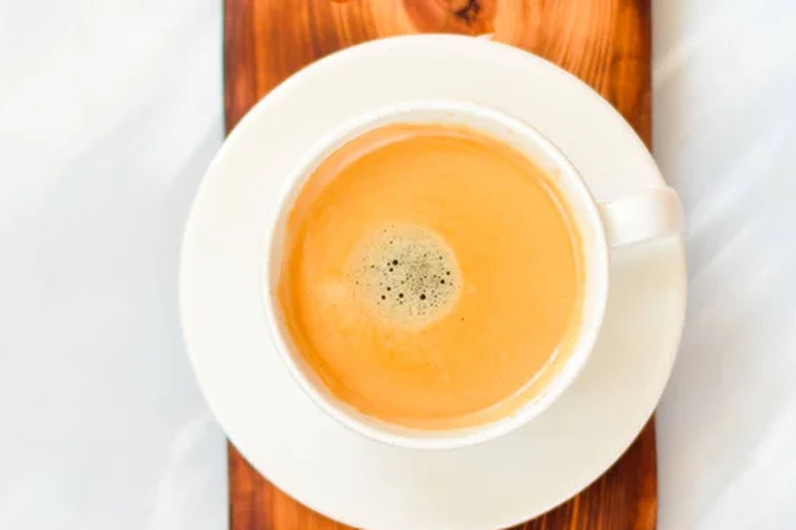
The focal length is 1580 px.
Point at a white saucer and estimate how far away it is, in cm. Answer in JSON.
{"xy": [344, 452], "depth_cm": 45.4}
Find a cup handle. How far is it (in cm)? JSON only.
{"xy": [641, 216], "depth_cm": 41.3}
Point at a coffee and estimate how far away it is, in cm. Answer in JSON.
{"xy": [430, 275], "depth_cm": 44.7}
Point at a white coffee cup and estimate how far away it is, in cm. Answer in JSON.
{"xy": [587, 219], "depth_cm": 42.3}
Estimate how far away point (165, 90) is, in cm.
52.3
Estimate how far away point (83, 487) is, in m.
0.528
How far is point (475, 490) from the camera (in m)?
0.453
